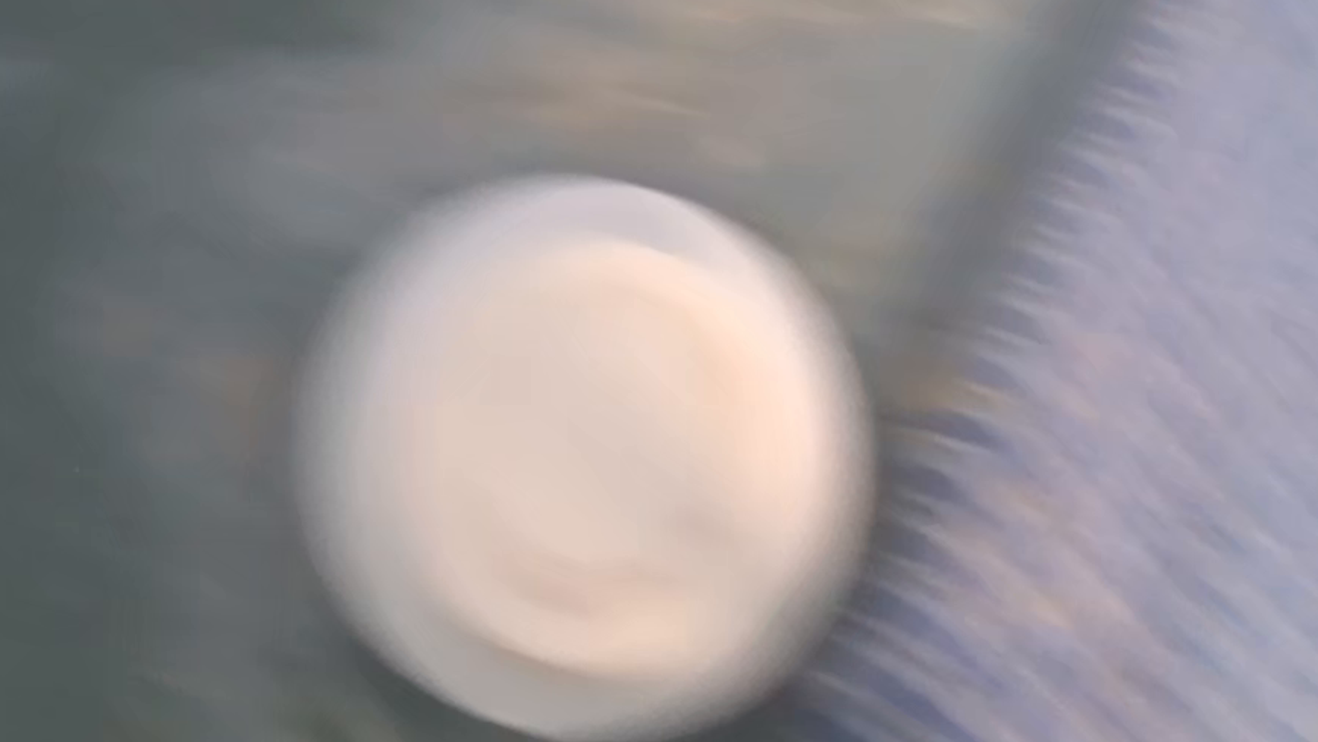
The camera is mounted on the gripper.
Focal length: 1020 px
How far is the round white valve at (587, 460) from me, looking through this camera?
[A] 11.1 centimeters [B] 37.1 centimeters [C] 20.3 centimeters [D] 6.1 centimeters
[A]

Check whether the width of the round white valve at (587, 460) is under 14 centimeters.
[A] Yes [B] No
[A]

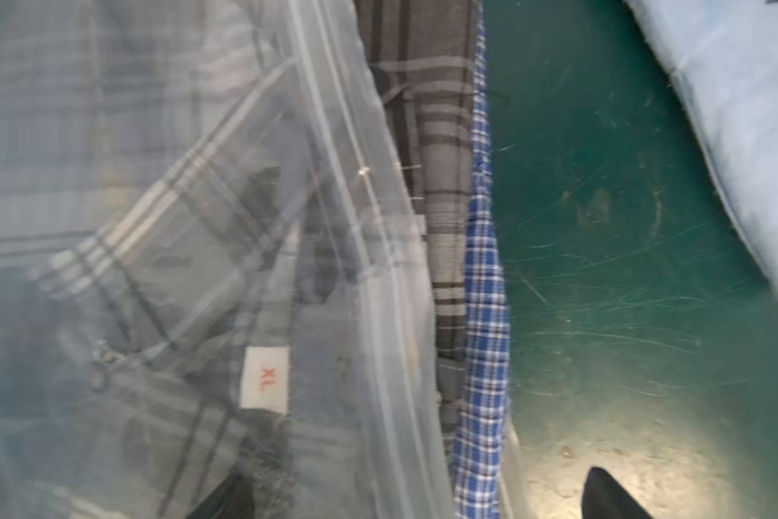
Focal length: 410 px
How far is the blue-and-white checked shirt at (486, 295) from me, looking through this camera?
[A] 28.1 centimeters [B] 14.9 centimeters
[B]

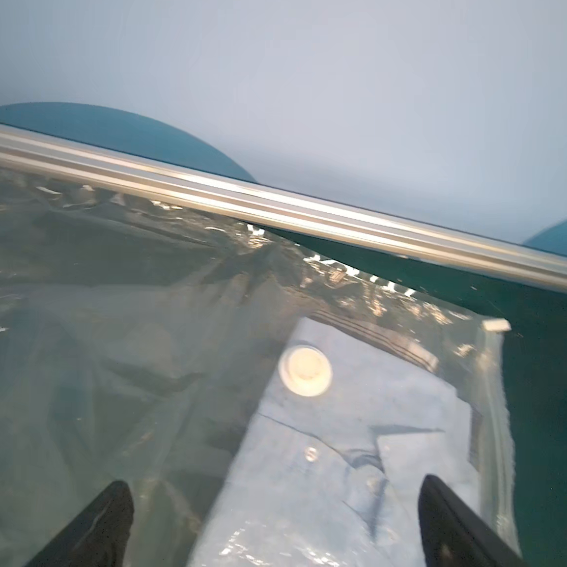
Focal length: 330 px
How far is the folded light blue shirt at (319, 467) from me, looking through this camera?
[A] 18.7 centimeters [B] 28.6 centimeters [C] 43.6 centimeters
[B]

